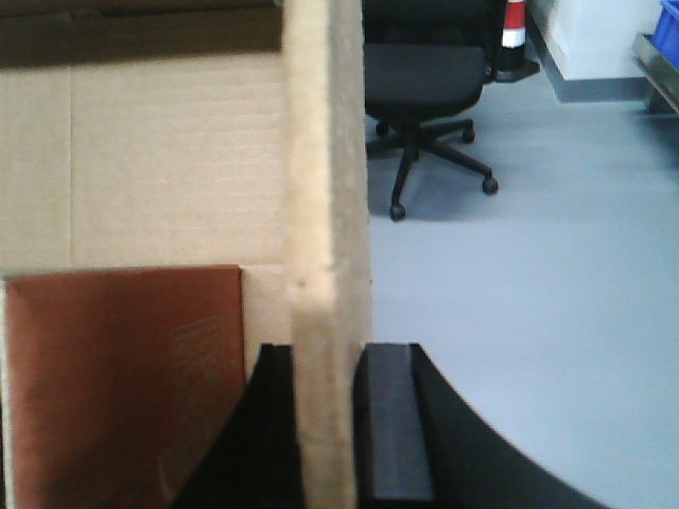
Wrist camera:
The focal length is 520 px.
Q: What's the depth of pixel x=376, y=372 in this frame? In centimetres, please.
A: approximately 9.4 cm
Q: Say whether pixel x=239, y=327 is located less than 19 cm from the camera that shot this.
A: no
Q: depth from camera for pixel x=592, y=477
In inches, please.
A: approximately 43.4 in
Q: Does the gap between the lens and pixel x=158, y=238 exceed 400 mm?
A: no
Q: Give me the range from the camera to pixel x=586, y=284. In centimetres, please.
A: approximately 137.0 cm
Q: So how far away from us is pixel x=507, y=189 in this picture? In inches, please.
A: approximately 64.6 in
